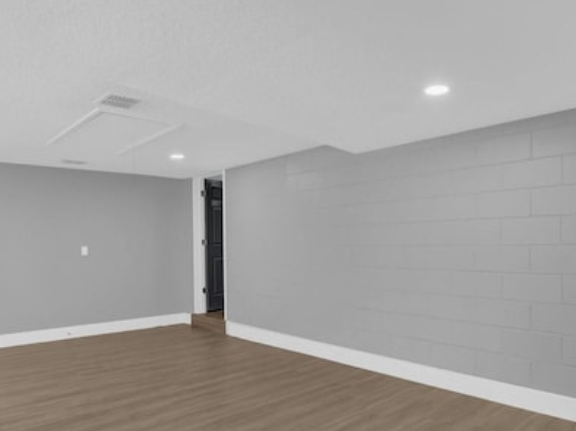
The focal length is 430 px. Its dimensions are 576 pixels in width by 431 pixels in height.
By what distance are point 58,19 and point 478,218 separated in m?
3.29

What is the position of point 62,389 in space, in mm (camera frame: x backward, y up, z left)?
(-3978, -1616, 2072)

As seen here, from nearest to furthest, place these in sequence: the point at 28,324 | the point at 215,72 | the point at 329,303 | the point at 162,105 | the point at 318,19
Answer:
the point at 318,19 → the point at 215,72 → the point at 162,105 → the point at 329,303 → the point at 28,324

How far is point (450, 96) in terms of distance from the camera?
3024mm

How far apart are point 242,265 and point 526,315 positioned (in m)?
3.84

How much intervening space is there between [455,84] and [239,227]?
13.1 feet

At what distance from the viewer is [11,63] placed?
9.02 ft

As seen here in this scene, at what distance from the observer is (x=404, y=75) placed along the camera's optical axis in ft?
8.94

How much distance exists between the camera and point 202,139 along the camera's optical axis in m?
4.64

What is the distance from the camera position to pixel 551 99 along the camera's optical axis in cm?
301

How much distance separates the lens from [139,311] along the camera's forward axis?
6.90 meters

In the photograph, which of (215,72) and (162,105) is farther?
(162,105)

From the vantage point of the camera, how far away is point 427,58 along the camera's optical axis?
2.46 metres

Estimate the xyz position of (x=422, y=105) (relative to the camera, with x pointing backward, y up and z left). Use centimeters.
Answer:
(-321, 82, -101)

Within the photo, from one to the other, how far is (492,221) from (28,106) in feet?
12.8

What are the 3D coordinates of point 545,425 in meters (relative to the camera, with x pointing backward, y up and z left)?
(-2.88, -1.53, -1.88)

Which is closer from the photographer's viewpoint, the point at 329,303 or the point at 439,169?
the point at 439,169

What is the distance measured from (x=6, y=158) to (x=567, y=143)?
6.21 metres

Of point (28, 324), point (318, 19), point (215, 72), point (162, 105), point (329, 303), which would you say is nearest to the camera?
point (318, 19)

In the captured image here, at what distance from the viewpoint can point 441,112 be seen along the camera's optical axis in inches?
132

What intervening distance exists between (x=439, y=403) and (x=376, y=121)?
2.42 metres

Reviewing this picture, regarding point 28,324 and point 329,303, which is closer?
point 329,303

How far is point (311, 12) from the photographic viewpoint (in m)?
2.05
